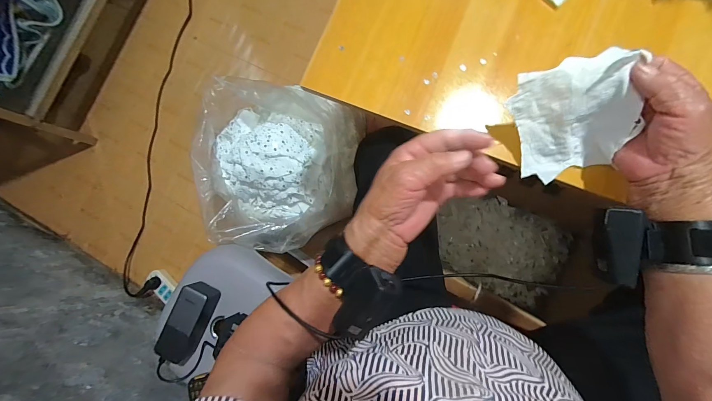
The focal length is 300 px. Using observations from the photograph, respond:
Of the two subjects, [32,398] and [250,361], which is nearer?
[250,361]

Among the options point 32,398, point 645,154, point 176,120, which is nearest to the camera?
point 645,154

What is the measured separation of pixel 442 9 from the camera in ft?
1.209

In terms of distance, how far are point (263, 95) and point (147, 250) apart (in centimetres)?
61.1

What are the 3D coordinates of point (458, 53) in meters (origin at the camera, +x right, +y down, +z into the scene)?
(0.122, -0.175, 0.360)

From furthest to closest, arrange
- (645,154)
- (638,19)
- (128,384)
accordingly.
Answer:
(128,384) → (638,19) → (645,154)

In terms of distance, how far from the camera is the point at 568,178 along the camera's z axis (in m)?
0.332

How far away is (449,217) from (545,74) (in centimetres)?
48.2

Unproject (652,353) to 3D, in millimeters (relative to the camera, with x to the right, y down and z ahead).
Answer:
(266, 137, 271)

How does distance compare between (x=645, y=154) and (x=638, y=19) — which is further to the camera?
(x=638, y=19)

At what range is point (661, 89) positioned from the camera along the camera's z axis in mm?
247

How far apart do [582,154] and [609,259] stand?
0.118 meters

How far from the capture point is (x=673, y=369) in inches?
9.95

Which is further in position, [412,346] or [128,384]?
[128,384]

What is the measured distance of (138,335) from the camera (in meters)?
0.706

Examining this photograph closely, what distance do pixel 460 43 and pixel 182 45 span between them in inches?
36.68

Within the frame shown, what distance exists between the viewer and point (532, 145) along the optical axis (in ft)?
1.069

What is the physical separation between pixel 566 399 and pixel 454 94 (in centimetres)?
32.0

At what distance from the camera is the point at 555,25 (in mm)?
350

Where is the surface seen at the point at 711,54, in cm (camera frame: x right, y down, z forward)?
(38.2, -15.6, 32.5)

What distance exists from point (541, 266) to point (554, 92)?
570 mm

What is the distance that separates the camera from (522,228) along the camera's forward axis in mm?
700

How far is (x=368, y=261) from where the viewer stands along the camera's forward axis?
0.275 metres
